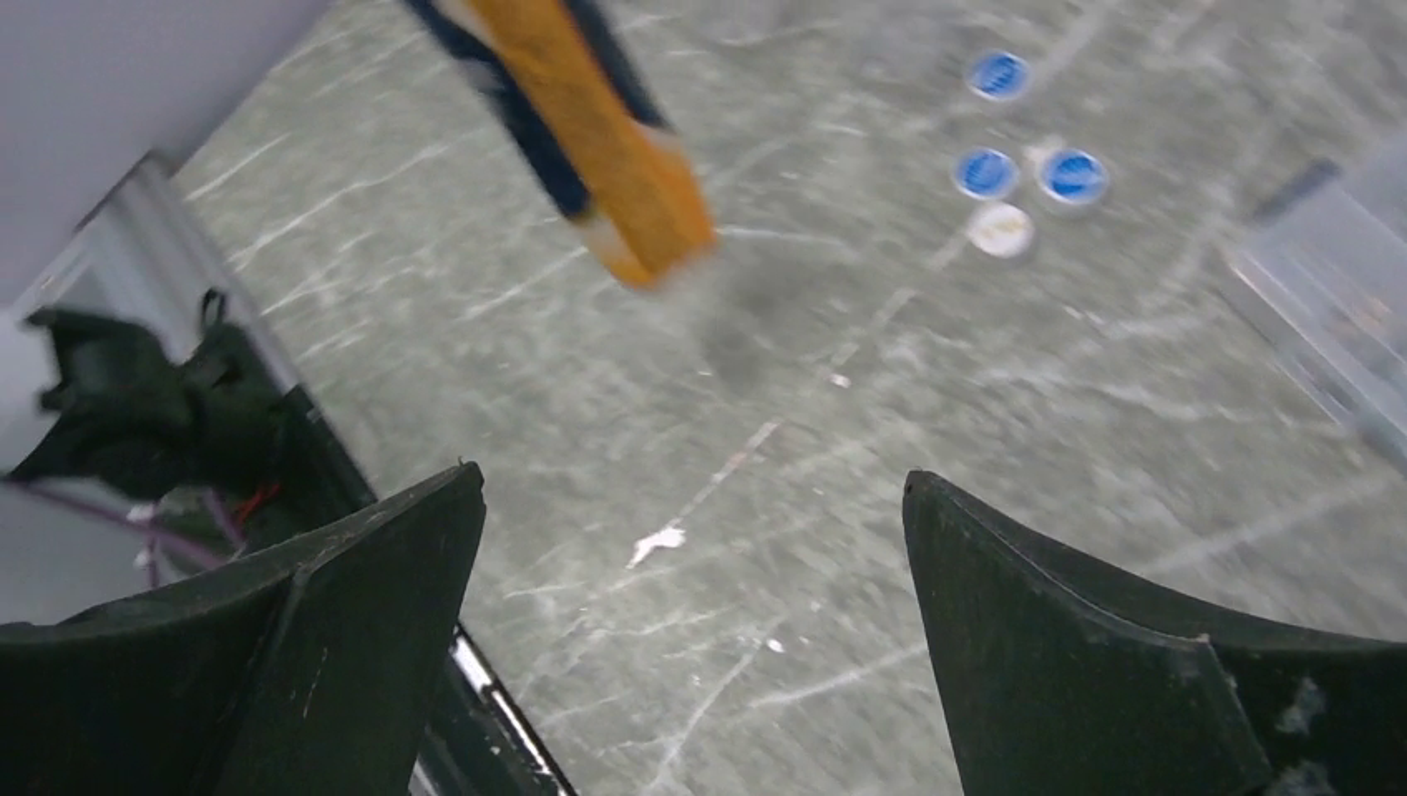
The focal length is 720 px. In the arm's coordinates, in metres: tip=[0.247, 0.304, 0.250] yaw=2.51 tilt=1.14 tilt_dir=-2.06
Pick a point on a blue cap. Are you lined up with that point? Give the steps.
Blue cap: pixel (984, 169)
Where the gripper would land if lowered straight down: (849, 539)
Gap right in the picture: about 0.083 m
Gap up in the picture: about 0.195 m
Picture right, in the arm's axes = (cos(yaw), sin(yaw)) = (cos(2.51), sin(2.51)) = (-0.807, 0.590)
Picture up, in the arm's axes = (-sin(yaw), cos(yaw)) = (-0.590, -0.807)
Move = gap right * picture right + gap up * picture up = 0.083 * (-0.807, 0.590) + 0.195 * (-0.590, -0.807) = (-0.182, -0.108) m
Target = tip + move = (0.247, 0.304) + (-0.182, -0.108) = (0.065, 0.196) m
Distance to move = sqrt((-0.182)^2 + (-0.108)^2) = 0.212 m
Lined up (within 0.02 m)? 0.212 >= 0.02, so no
